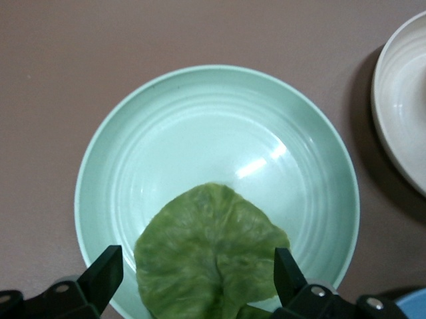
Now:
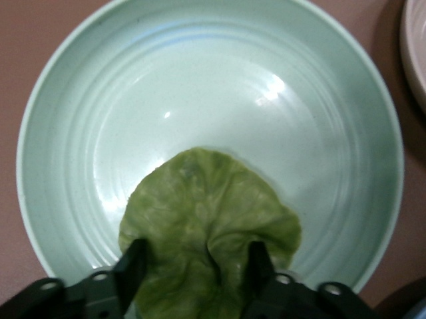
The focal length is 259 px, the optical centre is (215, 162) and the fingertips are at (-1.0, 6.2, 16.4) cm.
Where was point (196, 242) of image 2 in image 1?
[202, 258]
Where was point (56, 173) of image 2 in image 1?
[101, 192]
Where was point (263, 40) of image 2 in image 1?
[264, 107]
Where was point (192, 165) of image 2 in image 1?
[204, 196]
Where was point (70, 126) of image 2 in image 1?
[115, 156]
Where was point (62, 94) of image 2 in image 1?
[115, 132]
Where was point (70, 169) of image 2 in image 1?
[111, 189]
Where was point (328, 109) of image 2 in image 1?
[308, 161]
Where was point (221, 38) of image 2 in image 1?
[233, 103]
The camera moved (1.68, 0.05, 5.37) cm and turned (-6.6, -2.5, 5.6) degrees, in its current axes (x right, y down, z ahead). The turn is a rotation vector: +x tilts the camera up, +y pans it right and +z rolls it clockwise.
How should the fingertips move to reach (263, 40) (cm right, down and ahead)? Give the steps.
Match in image 1: (264, 107)
Lens distortion: small
With the camera's turn undone = (264, 107) rotated by (6.6, 2.5, -5.6) degrees = (270, 69)
Disparity in y = 69 - 40 = 29 px
Pixels from centre = 69 - 162 = -93 px
Depth = (focal length × move down - pixels from centre × move ahead) / disparity = (259 × 0.05 - (-93) × 5.37) / 29 = (12.95 - (-499.41)) / 29 = 512.36 / 29 = 17.7 cm
Right of the camera = (x - centre x) × depth / focal length = (263 - 215) × 17.7 / 259 = 3.3 cm
Down from the camera = (y - centre y) × depth / focal length = (40 - 162) × 17.7 / 259 = -8.3 cm
From the fingertips = (right, down, depth) - fingertips = (3.3, -8.3, 17.7) - (-1.0, 6.2, 16.4) = (4.3, -14.5, 1.3) cm
Between the fingers? no
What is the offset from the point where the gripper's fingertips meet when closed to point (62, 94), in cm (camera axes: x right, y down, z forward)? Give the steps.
Match in image 1: (115, 132)
Lens distortion: small
With the camera's turn undone = (115, 132) rotated by (6.6, 2.5, -5.6) degrees = (122, 111)
Disparity in x = 122 - 62 = 60 px
Pixels from centre = 122 - 215 = -93 px
Depth = (focal length × move right - pixels from centre × move ahead) / disparity = (259 × 1.68 - (-93) × 5.37) / 60 = (435.12 - (-499.41)) / 60 = 934.53 / 60 = 15.6 cm
Right of the camera = (x - centre x) × depth / focal length = (62 - 215) × 15.6 / 259 = -9.2 cm
Down from the camera = (y - centre y) × depth / focal length = (94 - 162) × 15.6 / 259 = -4.1 cm
From the fingertips = (right, down, depth) - fingertips = (-9.2, -4.1, 15.6) - (-1.0, 6.2, 16.4) = (-8.2, -10.3, -0.8) cm
Between the fingers? no
